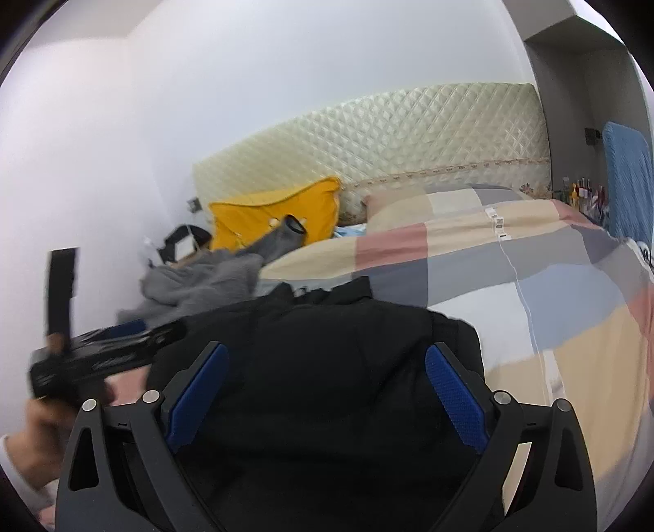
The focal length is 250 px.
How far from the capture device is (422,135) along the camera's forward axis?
32.22 inches

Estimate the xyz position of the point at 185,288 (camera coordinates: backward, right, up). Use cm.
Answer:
(-69.0, -43.2, -4.9)

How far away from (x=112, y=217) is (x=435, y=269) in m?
1.633

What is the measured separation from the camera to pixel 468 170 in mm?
819

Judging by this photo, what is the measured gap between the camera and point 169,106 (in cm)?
106.7

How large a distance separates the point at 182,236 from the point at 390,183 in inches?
48.51

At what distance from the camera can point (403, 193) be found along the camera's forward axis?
0.854 meters

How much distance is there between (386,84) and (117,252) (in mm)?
1656

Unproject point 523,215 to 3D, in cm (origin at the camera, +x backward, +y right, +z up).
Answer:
(-52.2, 55.1, 15.8)

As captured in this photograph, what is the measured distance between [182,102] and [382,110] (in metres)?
1.155

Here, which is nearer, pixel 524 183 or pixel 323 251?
pixel 323 251

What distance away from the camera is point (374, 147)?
35.33 inches

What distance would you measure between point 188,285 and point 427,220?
76.7cm

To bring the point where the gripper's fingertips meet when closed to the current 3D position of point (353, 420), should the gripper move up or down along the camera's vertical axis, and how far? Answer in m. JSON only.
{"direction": "down", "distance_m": 0.099}

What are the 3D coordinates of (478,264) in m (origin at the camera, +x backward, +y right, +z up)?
(-0.462, 0.326, 0.018)

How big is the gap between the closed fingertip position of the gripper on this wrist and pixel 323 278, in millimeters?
507

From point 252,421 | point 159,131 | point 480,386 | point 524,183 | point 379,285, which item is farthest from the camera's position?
point 159,131

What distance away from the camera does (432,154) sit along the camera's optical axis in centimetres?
84.0

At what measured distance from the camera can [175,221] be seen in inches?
58.69

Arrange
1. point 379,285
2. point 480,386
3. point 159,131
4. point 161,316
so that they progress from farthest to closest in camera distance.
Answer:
point 159,131 → point 161,316 → point 379,285 → point 480,386

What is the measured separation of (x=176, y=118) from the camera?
110.4 cm

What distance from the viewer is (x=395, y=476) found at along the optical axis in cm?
15.7

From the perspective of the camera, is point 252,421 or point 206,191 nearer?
point 252,421

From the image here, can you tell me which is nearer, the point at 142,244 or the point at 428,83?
the point at 428,83

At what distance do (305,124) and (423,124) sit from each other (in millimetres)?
485

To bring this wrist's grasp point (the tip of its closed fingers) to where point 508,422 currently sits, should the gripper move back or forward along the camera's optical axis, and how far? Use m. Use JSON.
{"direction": "back", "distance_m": 0.077}

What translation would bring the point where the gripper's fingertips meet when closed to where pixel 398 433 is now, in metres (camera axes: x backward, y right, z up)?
(-0.055, 0.064, -0.108)
